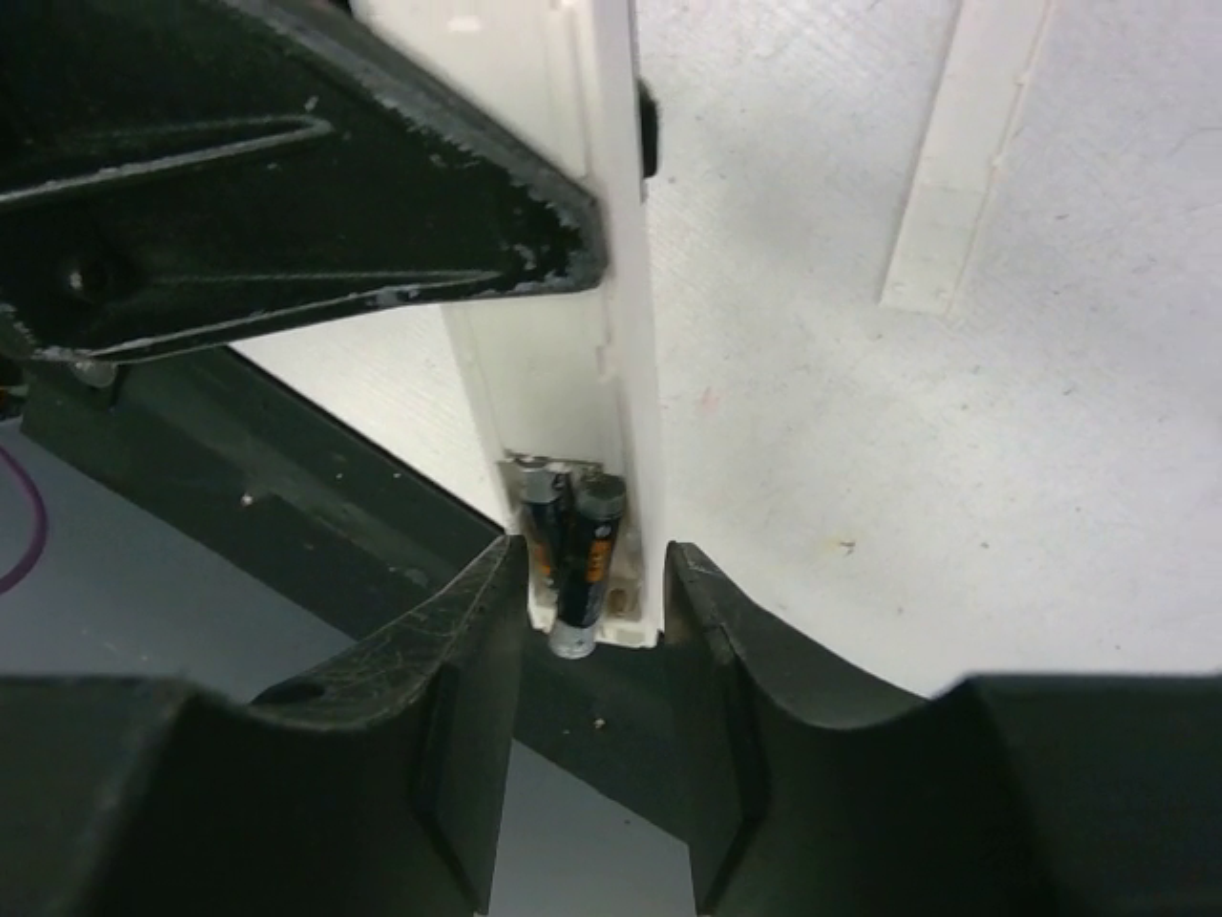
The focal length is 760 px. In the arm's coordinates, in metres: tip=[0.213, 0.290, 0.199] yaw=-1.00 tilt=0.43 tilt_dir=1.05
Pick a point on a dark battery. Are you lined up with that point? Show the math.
Dark battery: at (600, 495)
Where the gripper would land: (592, 550)
Offset right in the image ≈ 0.004 m
Offset up in the image ≈ 0.018 m
Image right, in the arm's axes = (cos(yaw), sin(yaw)) = (cos(-1.00), sin(-1.00)) = (0.540, -0.841)
Image up, in the arm's axes = (-sin(yaw), cos(yaw)) = (0.841, 0.540)
Move = offset right · image right + offset up · image up = 0.004 · (0.540, -0.841) + 0.018 · (0.841, 0.540) = (0.017, 0.006) m
Target = tip + move = (0.213, 0.290) + (0.017, 0.006) = (0.230, 0.296) m
Distance to move = √(0.017² + 0.006²) = 0.018 m
Lined up (within 0.02 m)? 0.018 < 0.02, so yes
